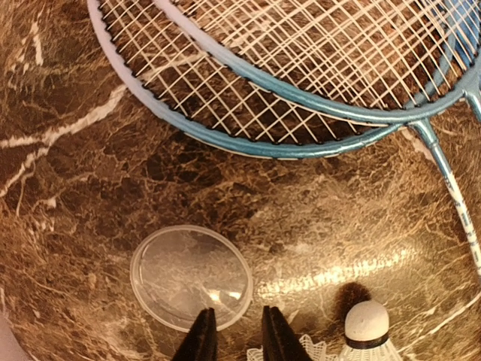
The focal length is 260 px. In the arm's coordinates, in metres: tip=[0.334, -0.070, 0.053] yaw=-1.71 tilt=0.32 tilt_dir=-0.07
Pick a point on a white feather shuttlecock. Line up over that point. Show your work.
White feather shuttlecock: at (316, 350)
Where the gripper would land: (241, 275)
Gap right in the image: about 0.047 m
Gap up in the image: about -0.056 m
Image right, in the arm's axes = (cos(yaw), sin(yaw)) = (cos(-1.71), sin(-1.71)) = (-0.139, -0.990)
Image up, in the arm's axes = (-sin(yaw), cos(yaw)) = (0.990, -0.139)
Move = gap right * image right + gap up * image up = 0.047 * (-0.139, -0.990) + (-0.056) * (0.990, -0.139) = (-0.062, -0.039) m
New position = tip + move = (0.334, -0.070) + (-0.062, -0.039) = (0.272, -0.109) m
Distance to move = sqrt((-0.062)^2 + (-0.039)^2) = 0.073 m
Lined up before moving (within 0.02 m)? 0.073 >= 0.02, so no
